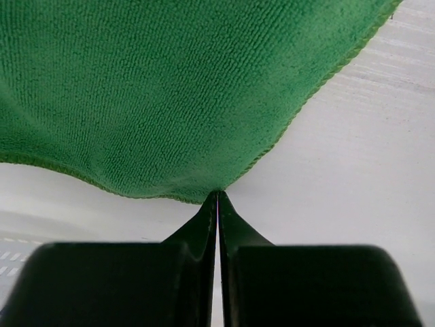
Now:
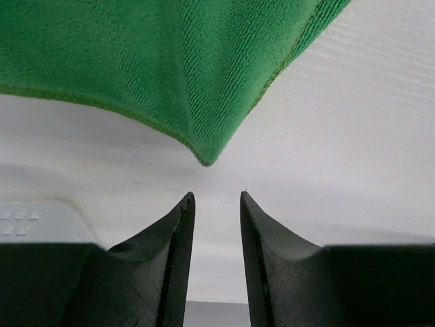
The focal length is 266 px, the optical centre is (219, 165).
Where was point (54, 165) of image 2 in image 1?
[66, 217]
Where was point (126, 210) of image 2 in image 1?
hidden
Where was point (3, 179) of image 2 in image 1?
[29, 224]
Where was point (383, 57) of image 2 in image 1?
[360, 142]
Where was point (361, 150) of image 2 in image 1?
[360, 223]
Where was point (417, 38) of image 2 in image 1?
[395, 126]
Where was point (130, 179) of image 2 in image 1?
[131, 232]
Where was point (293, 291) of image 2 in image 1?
on the gripper
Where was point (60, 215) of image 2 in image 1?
hidden
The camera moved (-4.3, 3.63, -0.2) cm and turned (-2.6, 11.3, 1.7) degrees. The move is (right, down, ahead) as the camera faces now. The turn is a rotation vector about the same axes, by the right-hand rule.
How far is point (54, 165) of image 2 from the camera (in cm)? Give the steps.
Match in image 1: (66, 217)
Lens distortion: small
Without the rotation = (66, 217) rotated by (2.6, -11.3, -1.7) degrees = (-10, 217)
Parallax in x = -10 - 54 = -64 px
Pixels from centre = -10 - 219 = -229 px
Depth = (focal length · move right - pixels from centre · move ahead) / parallax = (266 · (-4.3) - (-229) · (-0.2)) / (-64) = (-1143.8 - 45.8) / (-64) = -1189.6 / (-64) = 18.6 cm
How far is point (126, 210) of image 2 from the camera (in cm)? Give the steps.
Match in image 1: hidden, so can't triangulate
Depth ≈ 23.0 cm
